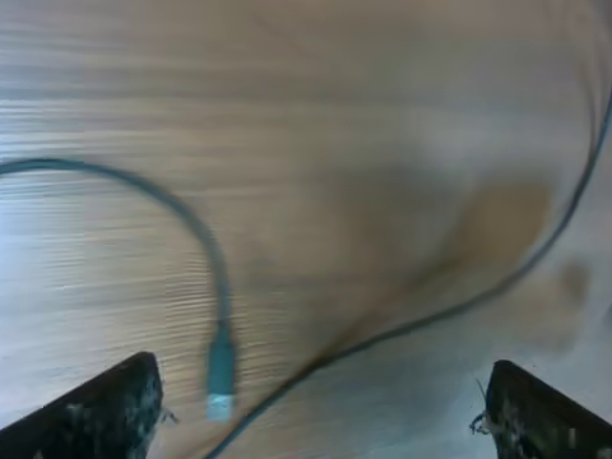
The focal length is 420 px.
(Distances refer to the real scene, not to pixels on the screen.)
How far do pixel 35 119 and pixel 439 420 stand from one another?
278mm

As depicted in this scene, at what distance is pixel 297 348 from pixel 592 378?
0.246 m

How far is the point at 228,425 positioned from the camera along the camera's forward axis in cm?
22.2

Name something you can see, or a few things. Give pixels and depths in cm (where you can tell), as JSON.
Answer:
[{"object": "cable strand", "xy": [486, 296]}, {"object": "plug", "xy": [221, 374], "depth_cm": 21.4}]

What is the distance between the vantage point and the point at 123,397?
0.081 metres

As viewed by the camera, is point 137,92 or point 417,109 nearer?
point 137,92

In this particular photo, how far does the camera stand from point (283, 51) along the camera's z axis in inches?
8.30

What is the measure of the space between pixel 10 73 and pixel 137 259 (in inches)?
3.64

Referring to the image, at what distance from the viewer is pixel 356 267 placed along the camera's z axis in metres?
0.235

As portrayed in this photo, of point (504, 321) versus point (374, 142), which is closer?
point (374, 142)

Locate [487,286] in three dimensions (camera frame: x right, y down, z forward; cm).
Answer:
(12.0, 3.7, 26.6)

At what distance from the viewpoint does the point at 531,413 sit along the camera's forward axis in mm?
74

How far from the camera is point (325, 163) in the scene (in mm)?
223

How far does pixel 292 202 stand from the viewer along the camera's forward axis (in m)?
0.220

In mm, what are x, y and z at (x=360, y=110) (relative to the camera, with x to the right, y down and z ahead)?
(30, -65, 226)

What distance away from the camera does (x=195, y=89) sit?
200 millimetres

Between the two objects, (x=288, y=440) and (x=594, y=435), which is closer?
(x=594, y=435)

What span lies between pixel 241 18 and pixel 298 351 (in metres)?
0.174
